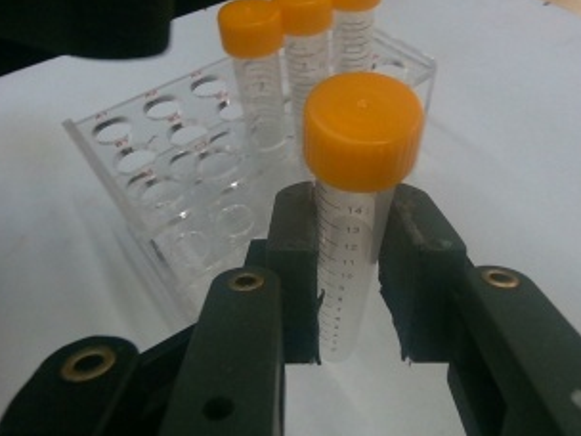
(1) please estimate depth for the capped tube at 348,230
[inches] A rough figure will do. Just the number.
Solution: 3
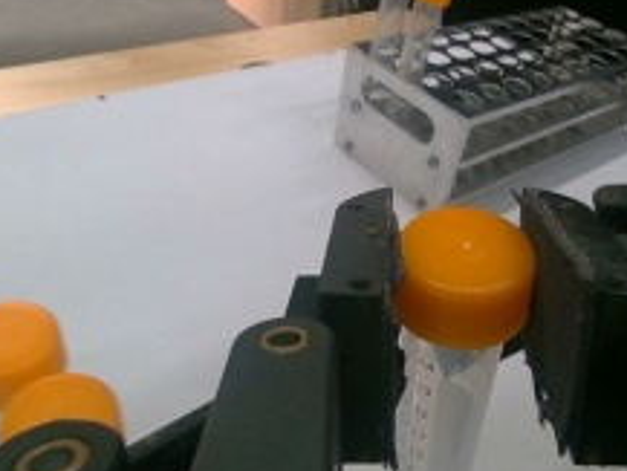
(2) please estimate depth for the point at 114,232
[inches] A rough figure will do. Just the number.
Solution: 14
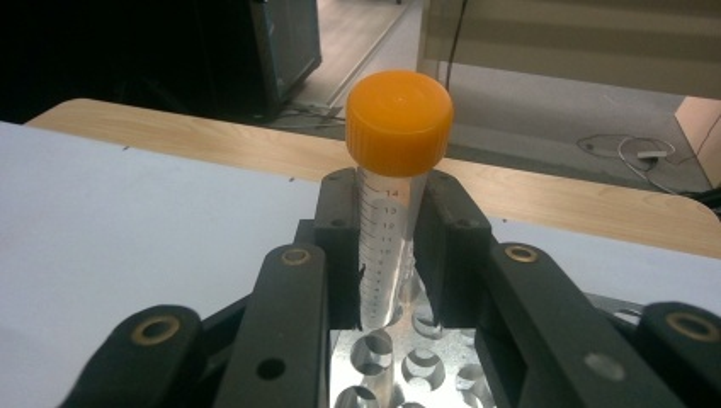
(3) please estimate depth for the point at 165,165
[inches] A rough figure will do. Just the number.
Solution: 15
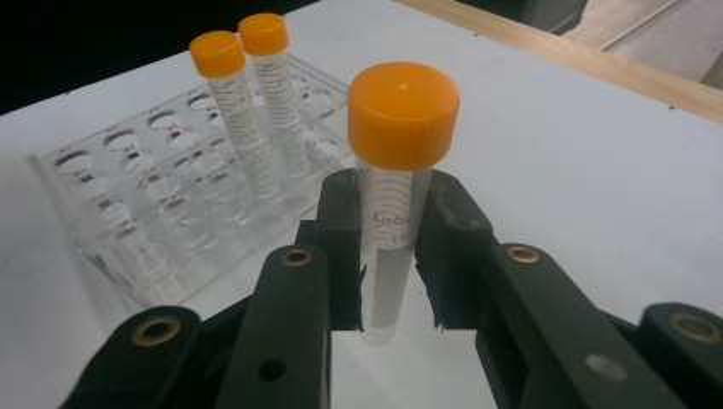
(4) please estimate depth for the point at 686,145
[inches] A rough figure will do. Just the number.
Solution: 11
